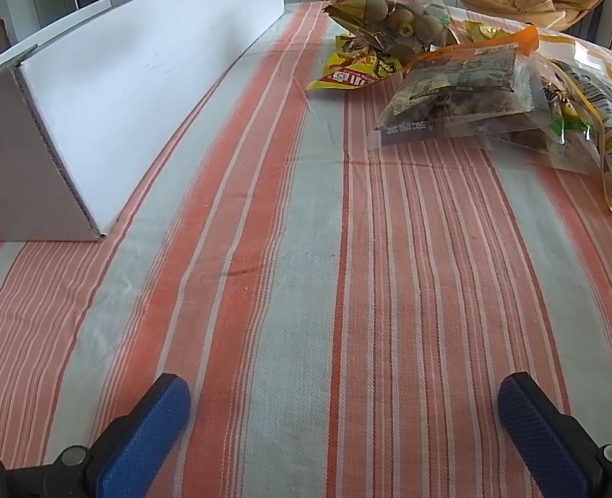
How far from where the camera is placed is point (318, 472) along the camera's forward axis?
0.09m

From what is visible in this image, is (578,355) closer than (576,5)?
Yes

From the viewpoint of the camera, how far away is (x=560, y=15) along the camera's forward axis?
46.08 inches

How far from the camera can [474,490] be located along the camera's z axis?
0.266ft

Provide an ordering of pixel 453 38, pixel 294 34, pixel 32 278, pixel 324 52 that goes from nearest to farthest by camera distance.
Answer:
pixel 32 278 < pixel 453 38 < pixel 324 52 < pixel 294 34

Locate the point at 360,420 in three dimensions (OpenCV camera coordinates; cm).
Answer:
(1.6, 5.2, 10.1)

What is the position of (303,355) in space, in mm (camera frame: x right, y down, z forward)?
(-1, 35, 117)

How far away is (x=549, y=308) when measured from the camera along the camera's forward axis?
0.12m

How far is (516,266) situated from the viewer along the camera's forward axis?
0.437 feet

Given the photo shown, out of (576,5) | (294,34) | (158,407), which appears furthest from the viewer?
(576,5)

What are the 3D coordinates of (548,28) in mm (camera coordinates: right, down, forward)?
(1148, -1123, 1254)

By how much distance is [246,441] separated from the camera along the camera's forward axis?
0.324ft

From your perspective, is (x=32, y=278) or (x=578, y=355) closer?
(x=578, y=355)

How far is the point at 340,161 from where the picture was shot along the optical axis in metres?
0.19

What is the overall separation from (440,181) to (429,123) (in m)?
0.03

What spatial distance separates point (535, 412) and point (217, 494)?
0.09 metres

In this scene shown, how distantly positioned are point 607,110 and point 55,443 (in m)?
0.33

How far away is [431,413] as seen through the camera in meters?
0.10

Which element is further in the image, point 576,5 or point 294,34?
point 576,5

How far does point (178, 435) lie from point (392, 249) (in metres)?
0.10

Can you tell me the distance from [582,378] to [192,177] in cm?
20.4

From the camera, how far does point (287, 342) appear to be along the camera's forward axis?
0.397ft

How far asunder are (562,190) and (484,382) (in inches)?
5.06
